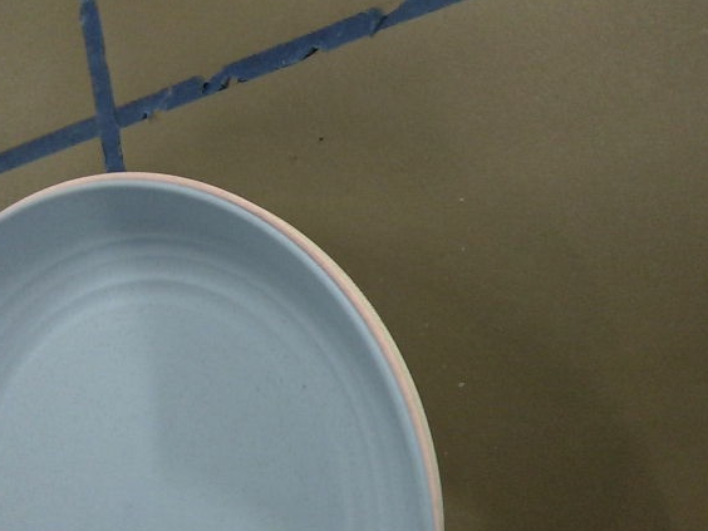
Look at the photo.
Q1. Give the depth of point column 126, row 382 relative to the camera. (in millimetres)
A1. 209 mm

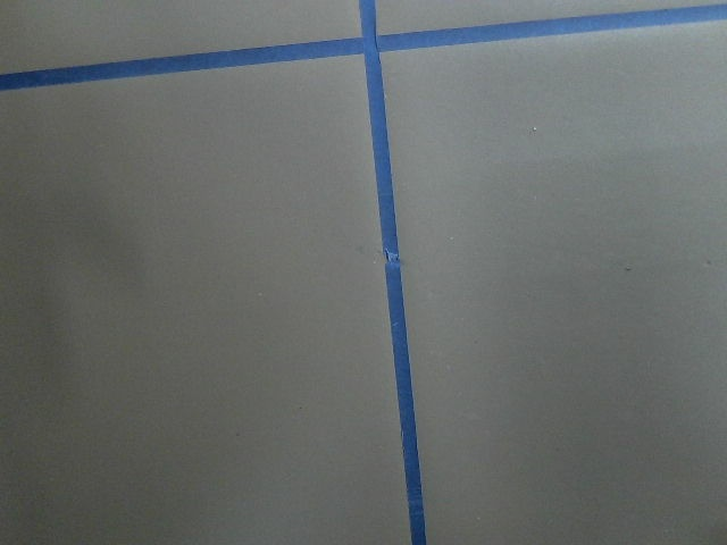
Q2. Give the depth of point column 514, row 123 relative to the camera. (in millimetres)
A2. 334 mm

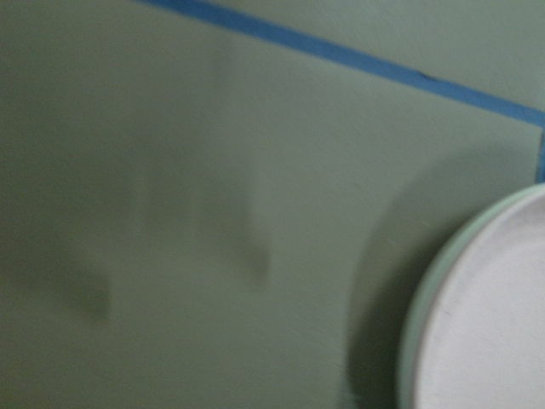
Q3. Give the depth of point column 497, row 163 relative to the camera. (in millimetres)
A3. 250 mm

